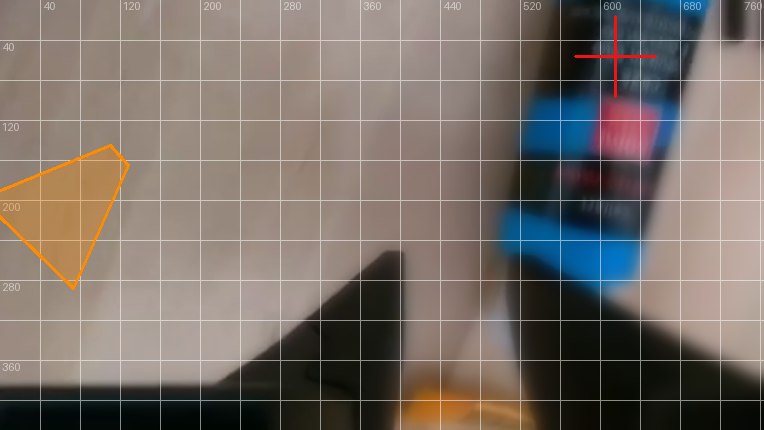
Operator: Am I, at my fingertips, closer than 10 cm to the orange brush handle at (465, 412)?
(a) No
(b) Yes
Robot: (b) Yes
